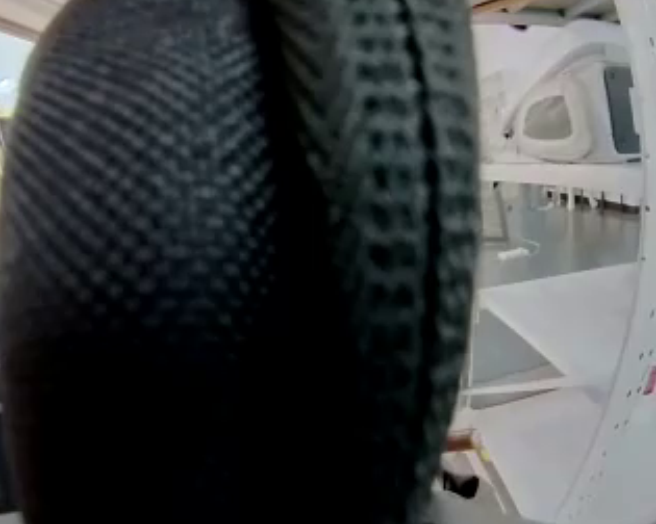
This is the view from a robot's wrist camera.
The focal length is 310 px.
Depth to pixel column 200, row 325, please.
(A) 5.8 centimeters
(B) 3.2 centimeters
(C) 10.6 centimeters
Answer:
A
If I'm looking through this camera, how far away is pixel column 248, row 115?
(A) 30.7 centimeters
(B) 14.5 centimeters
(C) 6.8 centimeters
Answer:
C
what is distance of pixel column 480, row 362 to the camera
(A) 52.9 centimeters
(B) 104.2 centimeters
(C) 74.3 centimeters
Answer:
B
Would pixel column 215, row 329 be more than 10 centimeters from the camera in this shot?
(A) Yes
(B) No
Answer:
B
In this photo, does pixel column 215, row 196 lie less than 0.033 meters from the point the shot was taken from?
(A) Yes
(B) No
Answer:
B
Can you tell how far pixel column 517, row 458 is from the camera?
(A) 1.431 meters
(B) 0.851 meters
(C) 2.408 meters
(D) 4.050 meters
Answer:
B
